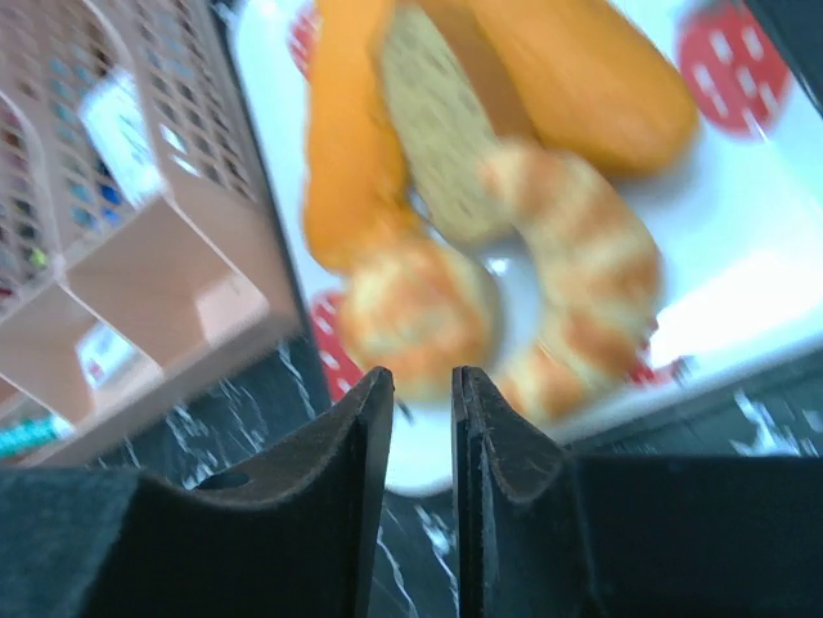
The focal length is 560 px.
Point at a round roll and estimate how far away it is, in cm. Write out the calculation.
Location: (419, 309)
Edge pixels: (356, 268), (481, 365)
Apparent size = √((481 - 356)² + (365 - 268)²) = 158 px
Physical size ≈ 7.2 cm
Depth = focal length · physical size / apparent size = 560 · 7.2 / 158 = 25.5 cm
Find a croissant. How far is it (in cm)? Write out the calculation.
Location: (580, 258)
Edge pixels: (568, 154), (581, 409)
Apparent size = √((581 - 568)² + (409 - 154)²) = 255 px
Physical size ≈ 10.0 cm
Depth = focal length · physical size / apparent size = 560 · 10.0 / 255 = 22.0 cm
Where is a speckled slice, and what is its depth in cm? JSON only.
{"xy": [432, 116], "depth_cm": 25.5}
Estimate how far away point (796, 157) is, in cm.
23.3
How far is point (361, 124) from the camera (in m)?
0.28
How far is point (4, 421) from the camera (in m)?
0.34
